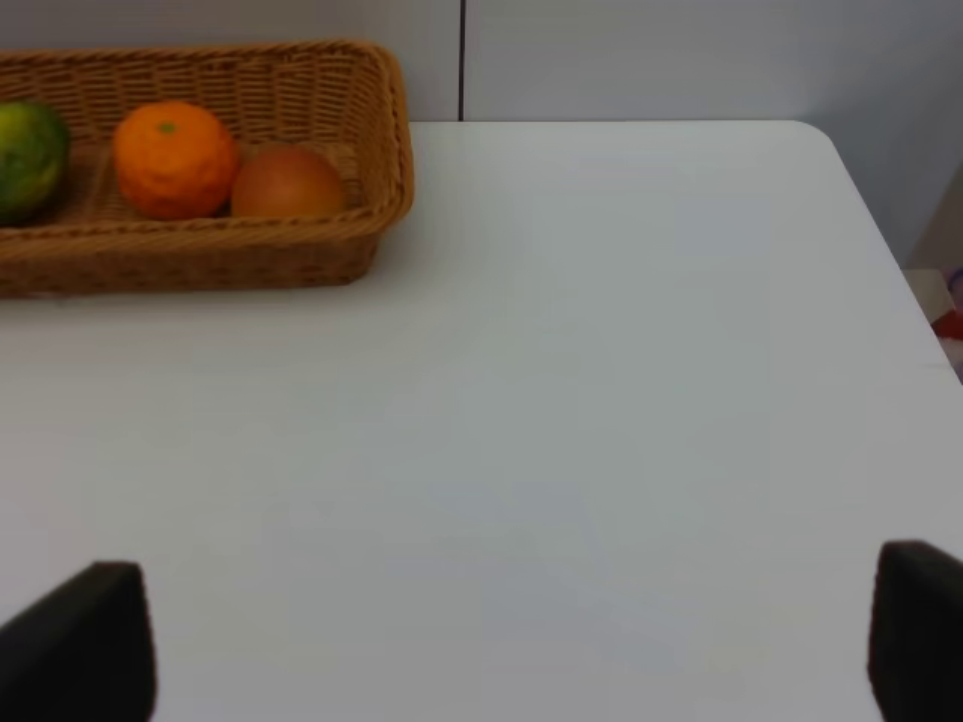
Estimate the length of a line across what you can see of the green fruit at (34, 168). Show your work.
Real size ≈ 6.3 cm
Endpoints: (34, 103), (34, 212)
Size in pixels = 212 - 103 = 109 px
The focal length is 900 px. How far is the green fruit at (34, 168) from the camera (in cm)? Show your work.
Distance from the camera = focal length * real size / size in pixels = 900 * 6.3 / 109 = 52.0 cm
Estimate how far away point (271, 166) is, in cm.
52.1
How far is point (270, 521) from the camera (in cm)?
43.0
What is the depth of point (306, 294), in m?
0.538
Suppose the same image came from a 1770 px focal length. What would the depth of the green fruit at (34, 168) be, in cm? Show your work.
Distance from the camera = focal length * real size / size in pixels = 1770 * 6.3 / 109 = 102.3 cm
